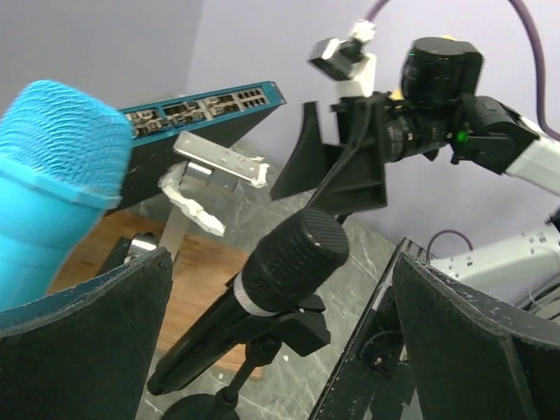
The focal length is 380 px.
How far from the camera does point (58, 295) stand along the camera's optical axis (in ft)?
0.320

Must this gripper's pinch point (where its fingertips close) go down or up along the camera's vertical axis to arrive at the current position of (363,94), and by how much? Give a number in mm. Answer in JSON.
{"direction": "up", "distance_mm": 134}

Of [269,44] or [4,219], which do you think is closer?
[4,219]

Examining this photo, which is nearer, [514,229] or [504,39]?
[504,39]

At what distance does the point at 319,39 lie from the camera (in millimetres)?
808

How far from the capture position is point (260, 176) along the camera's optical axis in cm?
44.6

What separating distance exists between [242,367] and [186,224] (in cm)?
23.3

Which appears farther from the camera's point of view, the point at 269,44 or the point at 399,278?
the point at 269,44

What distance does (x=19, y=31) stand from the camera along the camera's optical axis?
24.14 inches

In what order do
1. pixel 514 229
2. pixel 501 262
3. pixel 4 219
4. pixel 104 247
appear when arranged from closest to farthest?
pixel 4 219 < pixel 501 262 < pixel 104 247 < pixel 514 229

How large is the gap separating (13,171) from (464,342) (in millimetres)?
144

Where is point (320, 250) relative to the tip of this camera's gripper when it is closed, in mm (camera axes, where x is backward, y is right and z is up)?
(-49, 21, -3)

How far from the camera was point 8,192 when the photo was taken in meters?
0.130

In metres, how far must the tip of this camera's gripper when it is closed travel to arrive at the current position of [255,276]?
0.074

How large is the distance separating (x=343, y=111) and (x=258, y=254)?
0.764 ft

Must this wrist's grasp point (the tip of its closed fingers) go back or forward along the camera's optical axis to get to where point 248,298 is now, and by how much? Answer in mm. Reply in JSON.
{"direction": "forward", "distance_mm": 78}

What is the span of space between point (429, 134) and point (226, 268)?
40.1cm

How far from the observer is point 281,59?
87.3 cm

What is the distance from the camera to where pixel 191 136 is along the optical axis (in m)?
0.439

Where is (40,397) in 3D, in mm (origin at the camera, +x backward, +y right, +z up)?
(-75, -47, -37)

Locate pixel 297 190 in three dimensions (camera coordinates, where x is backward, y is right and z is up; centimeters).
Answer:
(-44.2, 2.2, 2.3)

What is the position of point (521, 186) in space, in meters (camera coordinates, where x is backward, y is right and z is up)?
(-0.737, 0.488, 0.047)

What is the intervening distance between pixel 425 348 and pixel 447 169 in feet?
2.515

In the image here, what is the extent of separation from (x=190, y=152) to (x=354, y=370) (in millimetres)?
430

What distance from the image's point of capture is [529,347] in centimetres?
6.0

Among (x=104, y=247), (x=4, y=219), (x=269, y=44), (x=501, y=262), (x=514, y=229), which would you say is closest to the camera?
(x=4, y=219)

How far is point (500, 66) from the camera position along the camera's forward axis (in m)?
0.668
